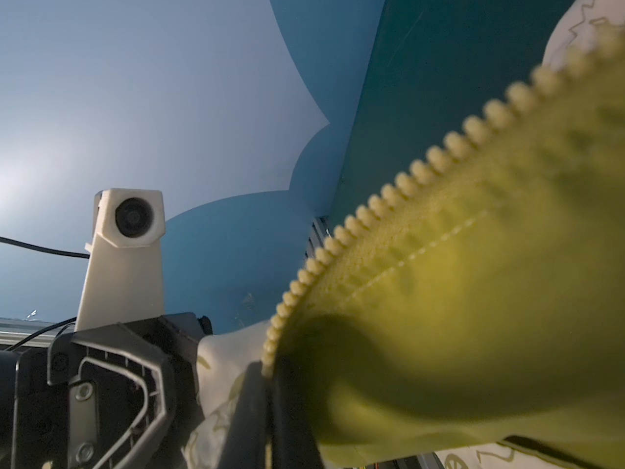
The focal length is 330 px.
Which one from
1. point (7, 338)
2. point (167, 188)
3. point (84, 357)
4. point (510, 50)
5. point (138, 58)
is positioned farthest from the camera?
point (7, 338)

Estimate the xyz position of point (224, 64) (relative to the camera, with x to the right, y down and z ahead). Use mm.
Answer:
(-134, -242, 460)

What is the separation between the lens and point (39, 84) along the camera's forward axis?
16.21 inches

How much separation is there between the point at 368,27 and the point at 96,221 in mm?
468

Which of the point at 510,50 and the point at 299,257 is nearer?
the point at 510,50

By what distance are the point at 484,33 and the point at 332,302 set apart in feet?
0.877

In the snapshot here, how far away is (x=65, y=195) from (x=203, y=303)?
1.035 feet

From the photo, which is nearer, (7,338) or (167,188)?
(167,188)

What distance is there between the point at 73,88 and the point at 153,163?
0.513 ft

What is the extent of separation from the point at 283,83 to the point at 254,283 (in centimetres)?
36.4

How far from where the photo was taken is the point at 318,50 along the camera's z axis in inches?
18.88

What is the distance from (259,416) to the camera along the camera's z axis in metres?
0.075

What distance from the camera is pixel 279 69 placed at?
0.482 metres

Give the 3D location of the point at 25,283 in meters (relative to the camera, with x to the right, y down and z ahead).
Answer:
(-0.535, 0.088, 0.557)

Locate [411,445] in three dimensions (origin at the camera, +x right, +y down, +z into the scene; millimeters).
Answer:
(29, 59, 117)

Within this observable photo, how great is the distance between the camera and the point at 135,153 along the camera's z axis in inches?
19.34

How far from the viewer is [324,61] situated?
489 millimetres

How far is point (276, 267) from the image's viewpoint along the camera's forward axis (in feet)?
2.159

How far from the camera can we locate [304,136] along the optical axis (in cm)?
54.2

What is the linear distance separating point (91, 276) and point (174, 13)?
41.9cm

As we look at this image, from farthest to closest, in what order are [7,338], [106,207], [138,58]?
[7,338] → [138,58] → [106,207]

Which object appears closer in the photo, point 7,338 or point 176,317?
point 176,317

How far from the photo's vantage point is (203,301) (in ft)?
2.158
